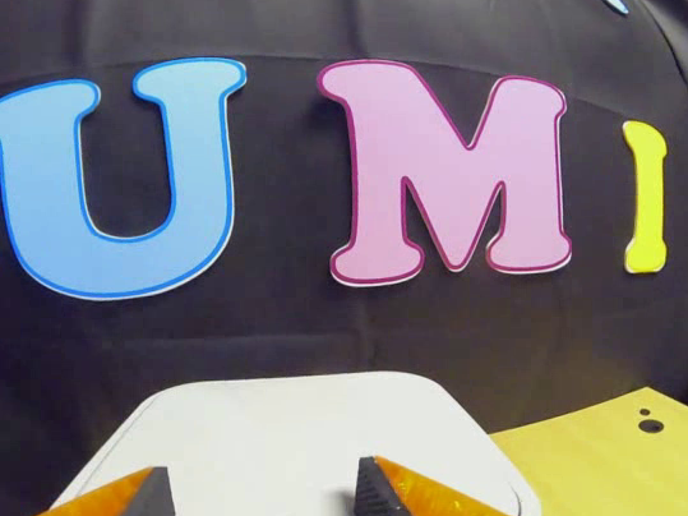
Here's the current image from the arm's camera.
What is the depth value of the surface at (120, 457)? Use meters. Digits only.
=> 0.168
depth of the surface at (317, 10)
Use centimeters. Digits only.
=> 42.1
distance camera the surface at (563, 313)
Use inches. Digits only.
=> 22.5
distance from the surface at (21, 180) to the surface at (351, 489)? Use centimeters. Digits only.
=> 48.6
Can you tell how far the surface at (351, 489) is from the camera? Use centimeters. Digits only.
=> 15.4
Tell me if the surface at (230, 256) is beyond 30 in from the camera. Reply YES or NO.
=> NO.
